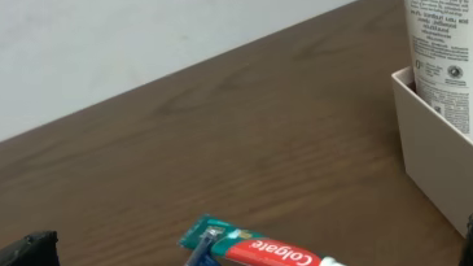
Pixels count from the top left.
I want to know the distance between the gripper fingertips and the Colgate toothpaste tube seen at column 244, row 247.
20.9 centimetres
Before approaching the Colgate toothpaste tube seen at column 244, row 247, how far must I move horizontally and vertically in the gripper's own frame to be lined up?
0.5 centimetres left, 14.8 centimetres down
